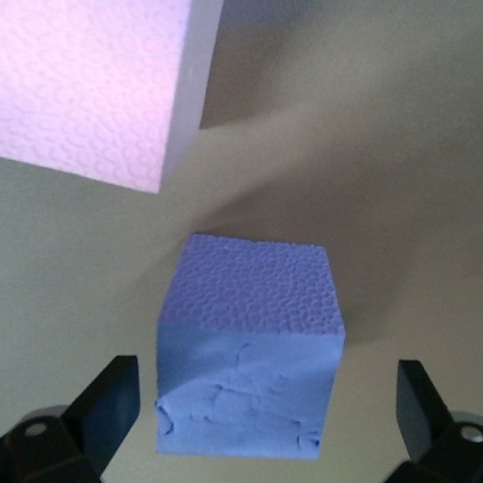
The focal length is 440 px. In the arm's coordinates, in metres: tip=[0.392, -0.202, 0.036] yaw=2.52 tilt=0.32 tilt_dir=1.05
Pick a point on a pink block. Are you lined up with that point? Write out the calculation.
Pink block: at (66, 53)
Going straight down, the gripper lands at: (268, 381)
Error right in the image ≈ -0.038 m
Error up in the image ≈ 0.118 m
Image right, in the arm's axes = (cos(yaw), sin(yaw)) = (cos(2.52), sin(2.52)) = (-0.813, 0.582)
Image up, in the arm's axes = (-sin(yaw), cos(yaw)) = (-0.582, -0.813)
Move = error right × image right + error up × image up = -0.038 × (-0.813, 0.582) + 0.118 × (-0.582, -0.813) = (-0.038, -0.118) m
Target = tip + move = (0.392, -0.202) + (-0.038, -0.118) = (0.354, -0.320) m
Length of the move = √((-0.038)² + (-0.118)²) = 0.124 m
Lined up (within 0.02 m)? 0.124 ≥ 0.02, so no
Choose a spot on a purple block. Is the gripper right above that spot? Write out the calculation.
Purple block: at (248, 359)
Going straight down, the gripper lands at: (268, 381)
Error right in the image ≈ -0.004 m
Error up in the image ≈ 0.023 m
Image right, in the arm's axes = (cos(yaw), sin(yaw)) = (cos(2.52), sin(2.52)) = (-0.813, 0.582)
Image up, in the arm's axes = (-sin(yaw), cos(yaw)) = (-0.582, -0.813)
Move = error right × image right + error up × image up = -0.004 × (-0.813, 0.582) + 0.023 × (-0.582, -0.813) = (-0.010, -0.021) m
Target = tip + move = (0.392, -0.202) + (-0.010, -0.021) = (0.382, -0.223) m
Length of the move = √((-0.010)² + (-0.021)²) = 0.023 m
Lined up (within 0.02 m)? 0.023 ≥ 0.02, so no
